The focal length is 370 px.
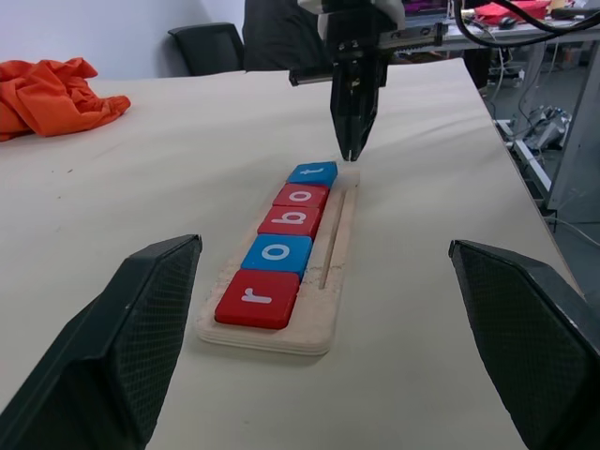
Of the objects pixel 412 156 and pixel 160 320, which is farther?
pixel 412 156

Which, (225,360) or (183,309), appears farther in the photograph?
(225,360)

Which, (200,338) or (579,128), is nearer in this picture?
(200,338)

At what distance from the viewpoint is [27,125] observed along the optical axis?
0.44 metres

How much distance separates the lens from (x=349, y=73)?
24.1cm

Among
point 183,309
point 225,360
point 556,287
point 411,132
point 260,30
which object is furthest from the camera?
point 260,30

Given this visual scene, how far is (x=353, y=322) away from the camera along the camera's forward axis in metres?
0.15

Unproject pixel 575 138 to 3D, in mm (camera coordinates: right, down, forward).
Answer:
(898, -298, 1186)

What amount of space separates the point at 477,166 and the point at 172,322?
25.8 centimetres

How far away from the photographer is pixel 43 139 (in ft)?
1.42

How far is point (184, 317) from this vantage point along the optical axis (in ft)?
0.30

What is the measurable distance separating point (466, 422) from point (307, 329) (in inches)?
2.55

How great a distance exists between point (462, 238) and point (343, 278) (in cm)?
7.6

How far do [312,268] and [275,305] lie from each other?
3.0cm

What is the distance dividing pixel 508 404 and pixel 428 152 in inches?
9.65

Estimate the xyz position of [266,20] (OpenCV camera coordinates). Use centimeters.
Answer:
(-10.2, -64.0, 111.2)

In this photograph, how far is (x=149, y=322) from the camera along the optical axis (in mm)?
66

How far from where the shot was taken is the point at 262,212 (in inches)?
9.22

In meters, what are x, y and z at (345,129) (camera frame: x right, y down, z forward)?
(0.032, -0.070, 0.261)

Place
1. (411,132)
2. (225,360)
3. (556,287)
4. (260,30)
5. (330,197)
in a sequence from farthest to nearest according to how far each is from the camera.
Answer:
(260,30) > (411,132) > (330,197) > (225,360) > (556,287)

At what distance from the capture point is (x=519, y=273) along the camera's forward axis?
0.07m

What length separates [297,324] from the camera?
147 millimetres

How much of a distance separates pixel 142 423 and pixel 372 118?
9.65 inches
